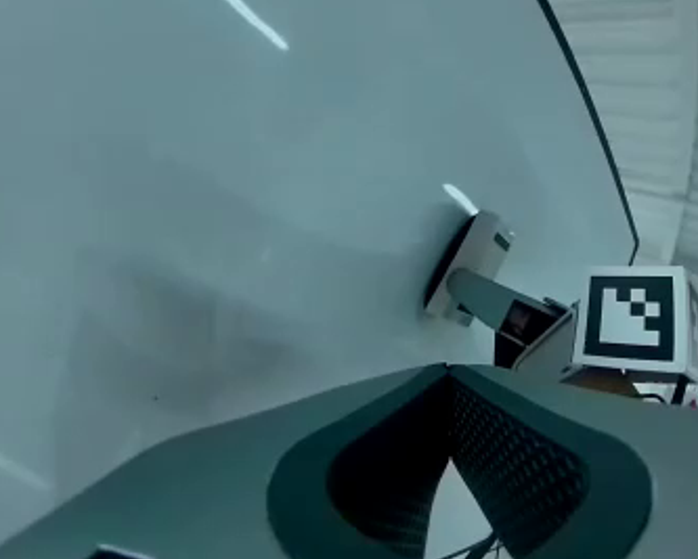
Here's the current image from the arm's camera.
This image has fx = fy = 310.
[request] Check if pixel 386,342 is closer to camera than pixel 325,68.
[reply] No
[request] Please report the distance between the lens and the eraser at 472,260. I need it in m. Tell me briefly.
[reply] Around 0.283 m.
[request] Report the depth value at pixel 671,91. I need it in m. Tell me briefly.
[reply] Estimated at 0.925 m.
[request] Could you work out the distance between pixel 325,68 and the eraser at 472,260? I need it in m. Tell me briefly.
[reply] About 0.210 m.
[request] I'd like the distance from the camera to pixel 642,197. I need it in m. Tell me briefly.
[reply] Roughly 1.913 m.
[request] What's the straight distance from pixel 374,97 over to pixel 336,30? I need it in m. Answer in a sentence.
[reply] That's roughly 0.061 m.
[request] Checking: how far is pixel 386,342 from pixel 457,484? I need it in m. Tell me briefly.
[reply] Just about 0.369 m.
